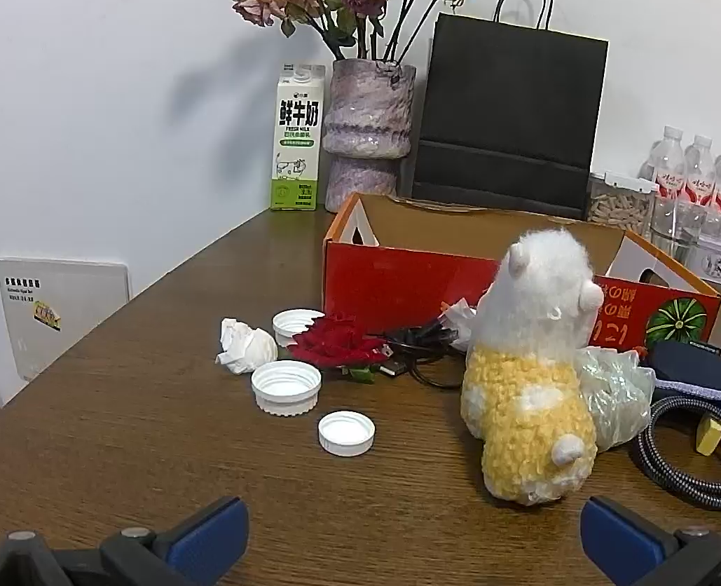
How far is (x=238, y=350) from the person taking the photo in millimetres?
336

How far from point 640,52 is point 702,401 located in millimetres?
706

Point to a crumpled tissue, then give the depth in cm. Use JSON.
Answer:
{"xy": [245, 348], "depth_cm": 33.8}

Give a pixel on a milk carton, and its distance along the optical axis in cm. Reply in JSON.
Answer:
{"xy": [298, 144], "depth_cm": 79.2}

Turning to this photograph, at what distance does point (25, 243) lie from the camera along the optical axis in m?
1.06

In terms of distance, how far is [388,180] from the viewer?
2.597 ft

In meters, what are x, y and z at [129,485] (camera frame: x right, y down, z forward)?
(-0.120, 0.093, 0.235)

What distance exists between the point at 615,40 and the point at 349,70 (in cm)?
44.3

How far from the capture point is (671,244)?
70.1cm

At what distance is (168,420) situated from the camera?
0.948ft

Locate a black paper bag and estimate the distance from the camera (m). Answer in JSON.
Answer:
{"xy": [508, 120], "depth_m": 0.715}

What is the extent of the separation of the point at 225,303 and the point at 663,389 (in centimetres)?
35.8

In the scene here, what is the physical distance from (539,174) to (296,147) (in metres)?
0.37

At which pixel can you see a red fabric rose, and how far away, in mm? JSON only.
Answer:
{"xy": [340, 344], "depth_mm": 332}

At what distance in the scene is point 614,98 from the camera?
2.513 feet

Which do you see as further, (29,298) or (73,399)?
(29,298)

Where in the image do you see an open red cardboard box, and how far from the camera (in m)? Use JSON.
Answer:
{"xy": [413, 267], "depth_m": 0.373}

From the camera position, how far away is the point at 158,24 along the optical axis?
852 mm

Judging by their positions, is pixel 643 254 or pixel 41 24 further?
pixel 41 24

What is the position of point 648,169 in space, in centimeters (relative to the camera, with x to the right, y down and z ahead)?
(47.4, -22.5, 77.2)

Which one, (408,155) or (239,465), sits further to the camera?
(408,155)

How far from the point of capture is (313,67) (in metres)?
0.78
